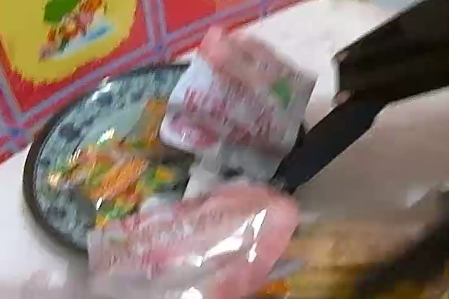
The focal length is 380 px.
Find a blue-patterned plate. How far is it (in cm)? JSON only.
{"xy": [112, 109], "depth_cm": 26.6}
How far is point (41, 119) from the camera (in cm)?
27.0
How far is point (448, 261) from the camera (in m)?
0.128
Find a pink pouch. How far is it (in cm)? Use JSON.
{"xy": [178, 260], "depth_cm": 11.0}
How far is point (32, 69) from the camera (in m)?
0.239
